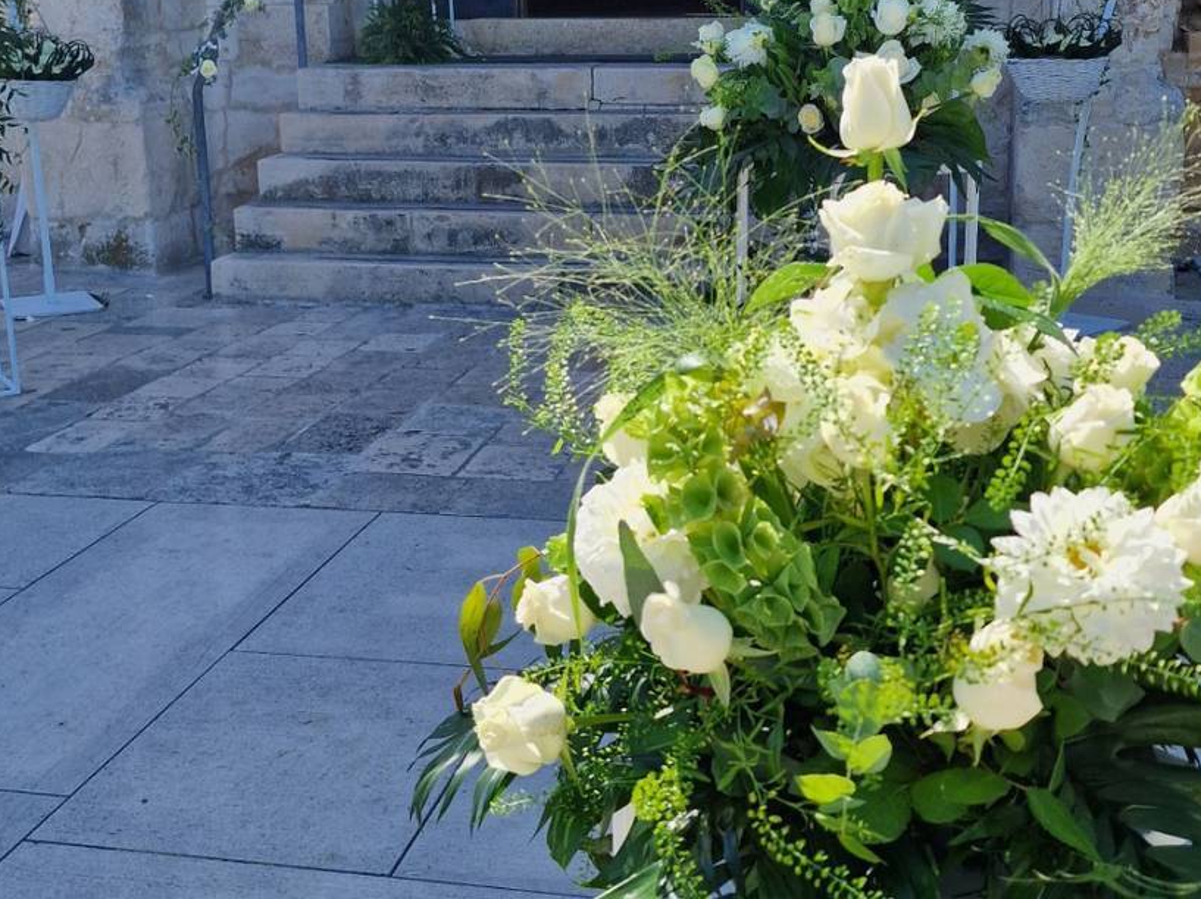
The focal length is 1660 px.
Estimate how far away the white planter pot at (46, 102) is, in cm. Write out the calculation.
Edge pixels: (9, 102), (69, 102)
Actual size ≈ 27.5 cm
Size in pixels = 69 - 9 = 60 px
Distance = focal length * actual size / size in pixels = 1660 * 27.5 / 60 = 760.8 cm
